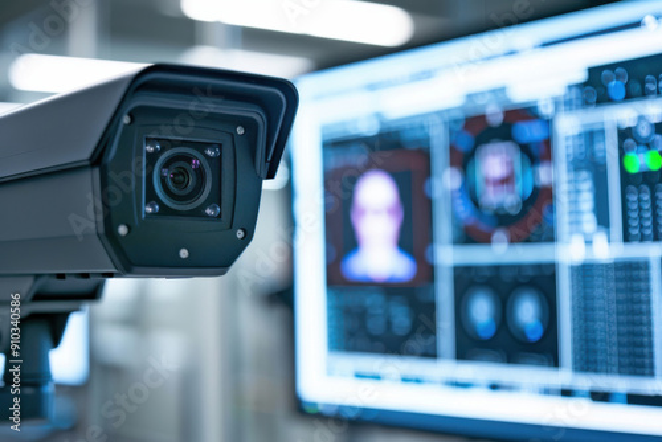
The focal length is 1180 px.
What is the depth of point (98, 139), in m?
0.66
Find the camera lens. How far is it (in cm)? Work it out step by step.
Position in the image: (183, 179)
Edges: (179, 147), (186, 209)
Size in the image = √((186 - 179)² + (209 - 147)²) = 62 px
Physical size ≈ 3.7 cm
Depth = focal length × physical size / size in the image = 1180 × 3.7 / 62 = 70.4 cm
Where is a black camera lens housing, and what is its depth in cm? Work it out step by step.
Position in the image: (183, 177)
Edges: (150, 136), (216, 219)
Size in the image = √((216 - 150)² + (219 - 136)²) = 106 px
Physical size ≈ 6.2 cm
Depth = focal length × physical size / size in the image = 1180 × 6.2 / 106 = 69.0 cm
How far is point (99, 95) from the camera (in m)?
0.67
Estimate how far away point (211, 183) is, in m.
0.70
